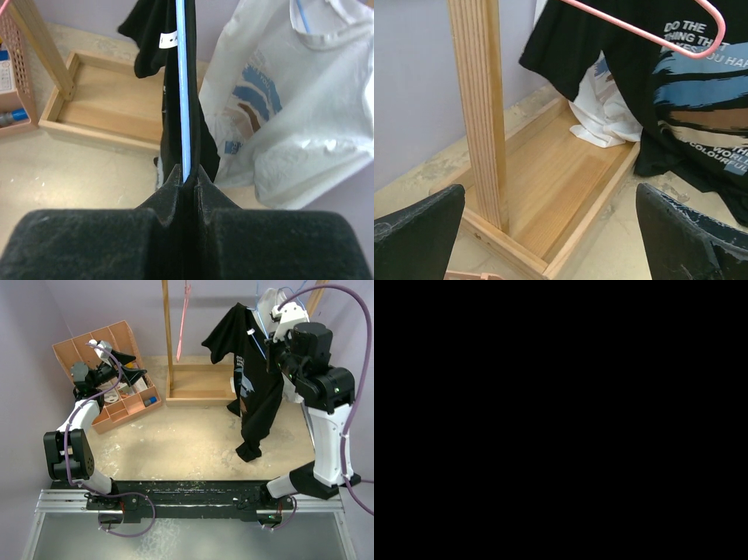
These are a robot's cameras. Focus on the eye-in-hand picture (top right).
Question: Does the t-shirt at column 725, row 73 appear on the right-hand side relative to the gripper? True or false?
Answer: true

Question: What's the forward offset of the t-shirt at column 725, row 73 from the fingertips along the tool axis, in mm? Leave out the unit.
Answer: 295

